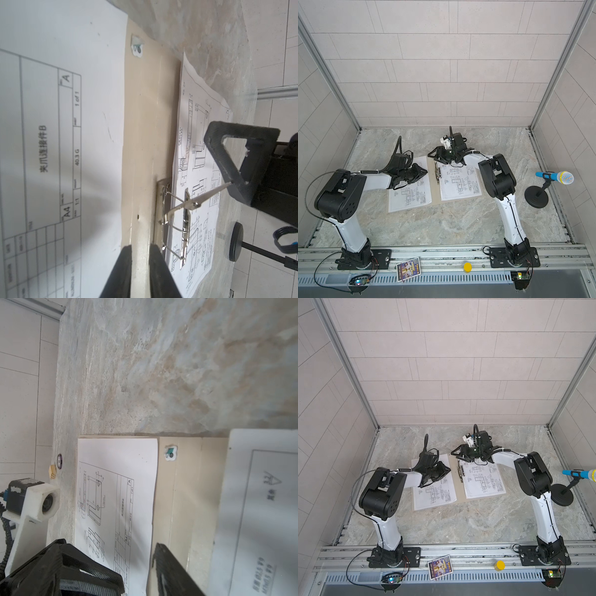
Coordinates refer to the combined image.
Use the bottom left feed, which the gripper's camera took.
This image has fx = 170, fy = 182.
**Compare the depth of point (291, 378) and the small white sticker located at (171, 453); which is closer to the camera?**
The closer one is point (291, 378).

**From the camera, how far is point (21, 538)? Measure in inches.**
About 5.6 in from the camera.

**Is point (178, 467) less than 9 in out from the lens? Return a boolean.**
True

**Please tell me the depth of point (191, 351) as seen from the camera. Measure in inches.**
5.8 in.

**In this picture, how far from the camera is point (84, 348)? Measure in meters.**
About 0.314 m.

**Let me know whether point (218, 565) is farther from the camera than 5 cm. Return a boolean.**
True

